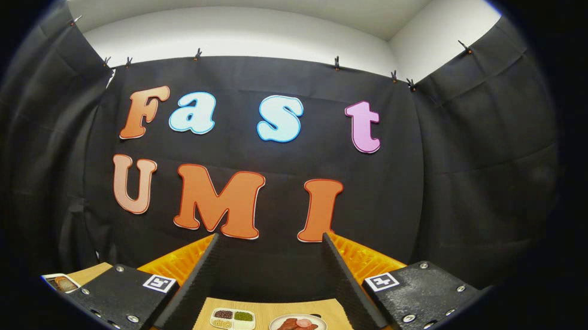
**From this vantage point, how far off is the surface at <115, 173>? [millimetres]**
686

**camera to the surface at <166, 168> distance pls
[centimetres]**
72.6

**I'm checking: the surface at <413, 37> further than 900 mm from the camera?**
yes

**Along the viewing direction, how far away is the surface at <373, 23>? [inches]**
66.5

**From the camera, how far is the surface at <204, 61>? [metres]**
0.909

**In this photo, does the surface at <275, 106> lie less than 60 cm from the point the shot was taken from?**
no

